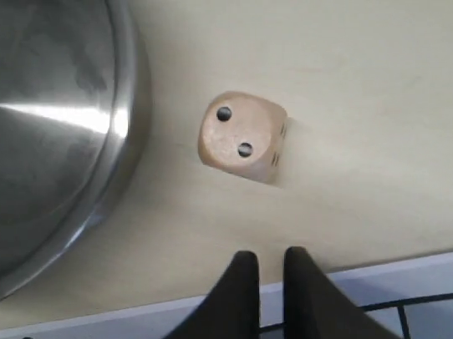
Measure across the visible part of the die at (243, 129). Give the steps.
Actual span: about 3.0 cm
Endpoints: (231, 173), (253, 96)
Apparent span = sqrt((253 - 231)^2 + (173 - 96)^2) = 80 px
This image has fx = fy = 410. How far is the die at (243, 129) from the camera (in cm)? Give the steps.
Distance from the camera = focal length * actual span / apparent span = 410 * 3.0 / 80 = 15.4 cm
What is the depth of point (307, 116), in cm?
17.8
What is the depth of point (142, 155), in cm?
18.9
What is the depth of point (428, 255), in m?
0.167
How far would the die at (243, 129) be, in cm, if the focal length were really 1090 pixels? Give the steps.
Distance from the camera = focal length * actual span / apparent span = 1090 * 3.0 / 80 = 40.9 cm
